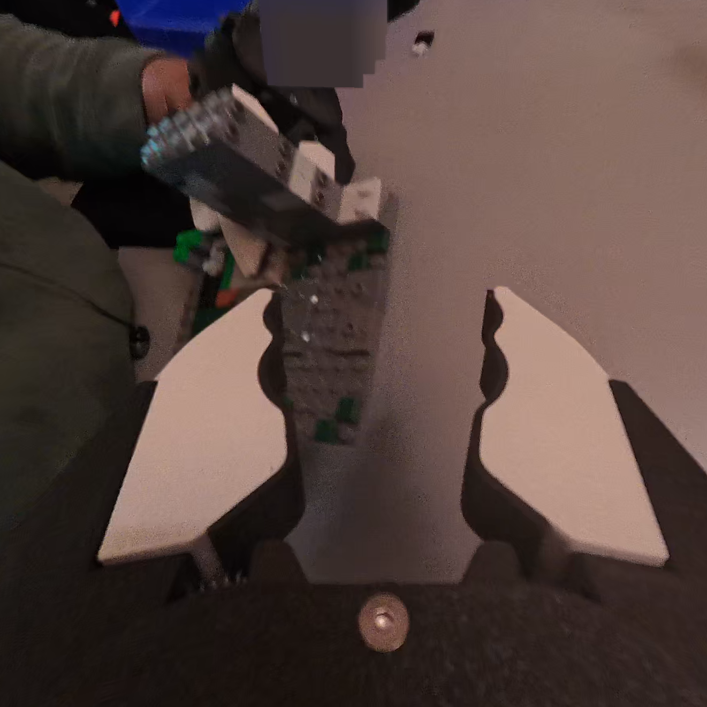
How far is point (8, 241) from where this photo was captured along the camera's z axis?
266mm

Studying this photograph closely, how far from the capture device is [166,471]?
76 mm

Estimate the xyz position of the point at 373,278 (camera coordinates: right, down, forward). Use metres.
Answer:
(0.008, -0.029, 0.161)

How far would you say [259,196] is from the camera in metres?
0.151

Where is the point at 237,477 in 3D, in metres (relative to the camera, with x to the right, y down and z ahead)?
(-0.018, 0.020, 0.074)

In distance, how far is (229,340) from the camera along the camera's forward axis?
10.4 centimetres

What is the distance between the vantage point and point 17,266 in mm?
265

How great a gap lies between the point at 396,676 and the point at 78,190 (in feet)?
1.541

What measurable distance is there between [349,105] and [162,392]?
0.372 m

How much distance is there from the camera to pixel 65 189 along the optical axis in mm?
400

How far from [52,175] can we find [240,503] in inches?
17.31

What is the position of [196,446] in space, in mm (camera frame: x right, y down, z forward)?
(-27, 16, 79)

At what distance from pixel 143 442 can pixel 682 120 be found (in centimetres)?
36.8

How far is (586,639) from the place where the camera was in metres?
0.049

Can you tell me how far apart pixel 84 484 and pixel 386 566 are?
0.170m

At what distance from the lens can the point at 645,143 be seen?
270 mm

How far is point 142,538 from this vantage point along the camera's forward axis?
6.7 cm

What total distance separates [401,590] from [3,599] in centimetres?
5.1
